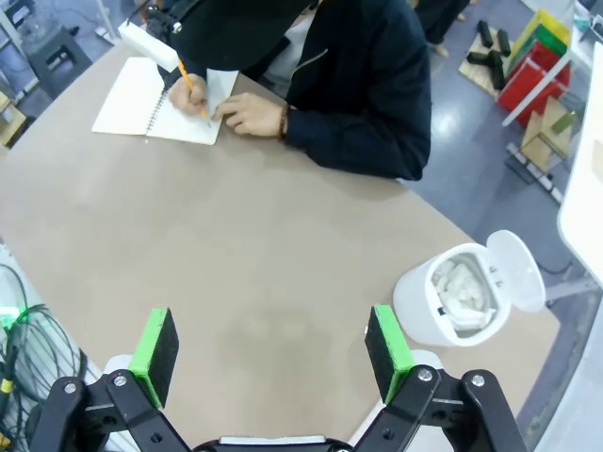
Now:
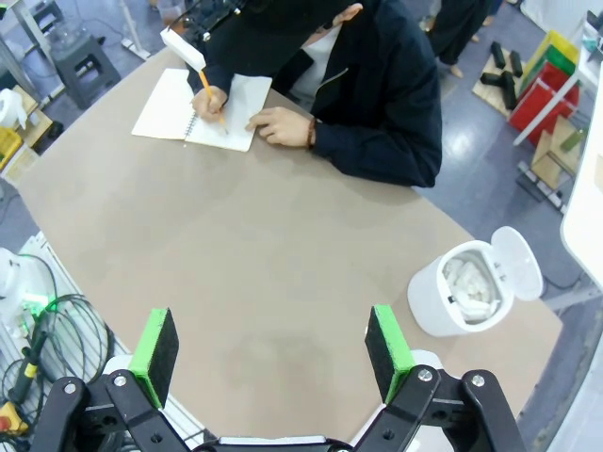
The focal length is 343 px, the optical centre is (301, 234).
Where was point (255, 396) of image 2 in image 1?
[231, 414]
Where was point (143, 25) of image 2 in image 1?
[117, 12]
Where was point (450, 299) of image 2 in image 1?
[440, 311]
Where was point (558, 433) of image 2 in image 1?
[552, 421]
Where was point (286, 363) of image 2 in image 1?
[263, 378]
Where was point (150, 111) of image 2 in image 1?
[111, 105]
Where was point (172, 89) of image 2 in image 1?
[135, 80]
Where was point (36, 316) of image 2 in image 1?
[7, 329]
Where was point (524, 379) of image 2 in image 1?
[519, 384]
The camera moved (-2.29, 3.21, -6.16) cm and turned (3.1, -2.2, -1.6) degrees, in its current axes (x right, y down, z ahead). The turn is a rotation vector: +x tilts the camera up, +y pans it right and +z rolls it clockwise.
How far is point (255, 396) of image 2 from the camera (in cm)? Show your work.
In image 1: (231, 414)
Lens distortion: too large to triangulate
Depth by eye ≈ 52.9 cm
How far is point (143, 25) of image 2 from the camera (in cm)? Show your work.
In image 1: (117, 12)
Lens distortion: too large to triangulate
Depth by eye ≈ 201.7 cm
